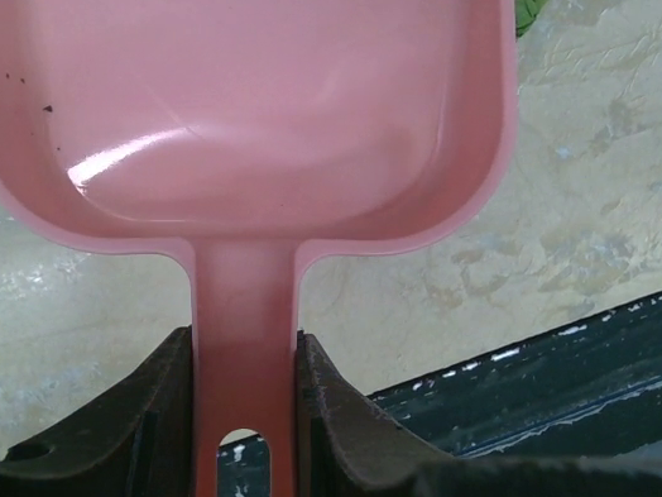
the pan located at (235, 82) to the spot at (354, 355) straight line:
19 cm.
the pan located at (235, 82) z-depth:
16 cm.
larger camera distance the spot at (354, 355) or the spot at (297, 200):
The spot at (354, 355).
more distant of the spot at (502, 295) / the spot at (25, 168):
The spot at (502, 295).
estimated depth of the spot at (245, 280):
13 cm.
lens-to-spot at (526, 369) distance:
34 cm.
lens-to-spot at (367, 91) distance:
17 cm.
point-to-point distance the spot at (245, 280)–the spot at (25, 168):
7 cm.
